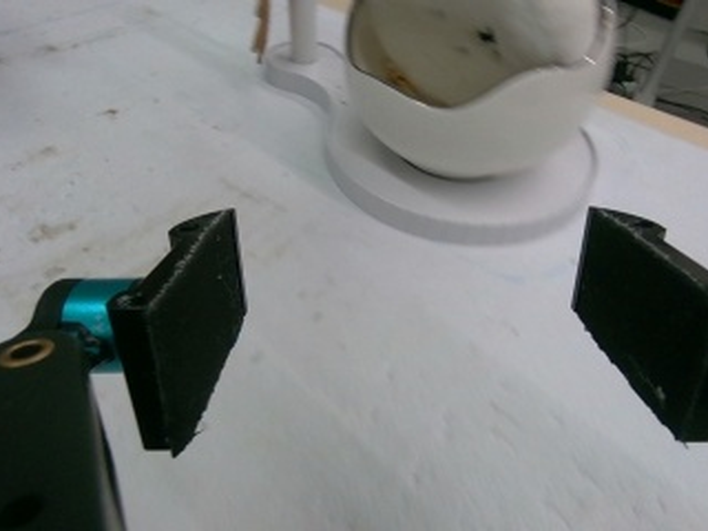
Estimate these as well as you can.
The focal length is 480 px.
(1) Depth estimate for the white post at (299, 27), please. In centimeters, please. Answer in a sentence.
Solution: The distance from the camera to the white post at (299, 27) is 34.1 cm.
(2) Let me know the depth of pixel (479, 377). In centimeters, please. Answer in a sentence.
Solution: Measured from the camera, pixel (479, 377) is 19.8 cm away.
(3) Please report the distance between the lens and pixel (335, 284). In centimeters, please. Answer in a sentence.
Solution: Along the camera's viewing axis, pixel (335, 284) is 23.0 cm out.
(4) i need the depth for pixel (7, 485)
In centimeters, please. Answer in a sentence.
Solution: The range from the camera to pixel (7, 485) is 4.9 cm.
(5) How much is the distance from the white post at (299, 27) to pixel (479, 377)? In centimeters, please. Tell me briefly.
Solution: Straight-line distance, the white post at (299, 27) to pixel (479, 377): 27.4 cm.
